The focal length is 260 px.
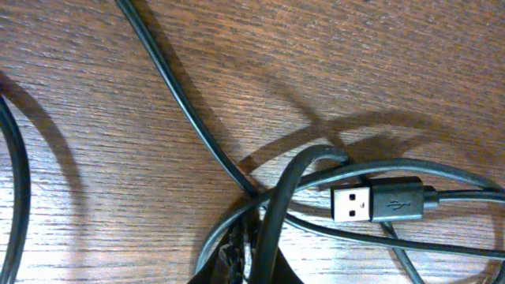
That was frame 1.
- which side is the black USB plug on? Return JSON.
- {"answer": "right"}
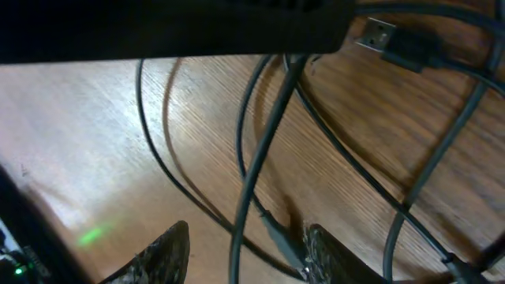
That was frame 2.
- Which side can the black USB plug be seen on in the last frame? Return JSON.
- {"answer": "right"}
